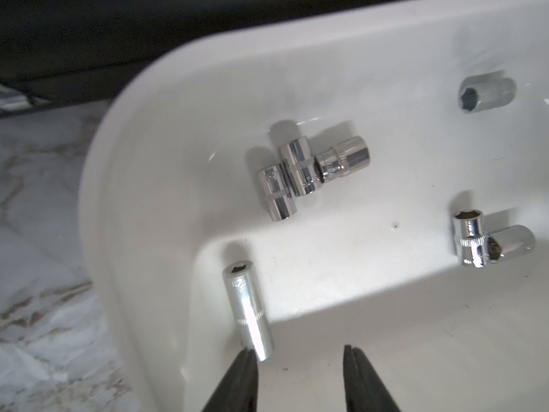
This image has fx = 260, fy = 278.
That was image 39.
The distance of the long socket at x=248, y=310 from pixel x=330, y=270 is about 0.05 m.
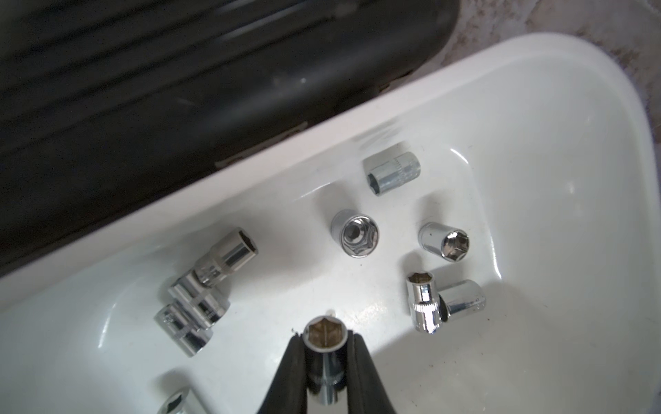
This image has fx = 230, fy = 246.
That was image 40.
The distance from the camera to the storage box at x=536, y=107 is 0.08 m.
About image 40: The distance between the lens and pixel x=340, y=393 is 0.08 m.
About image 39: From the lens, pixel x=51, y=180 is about 0.13 m away.
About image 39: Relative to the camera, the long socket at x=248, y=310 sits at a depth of 0.14 m.
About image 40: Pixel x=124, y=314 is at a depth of 0.11 m.
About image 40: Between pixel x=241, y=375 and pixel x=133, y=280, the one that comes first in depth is pixel x=133, y=280.
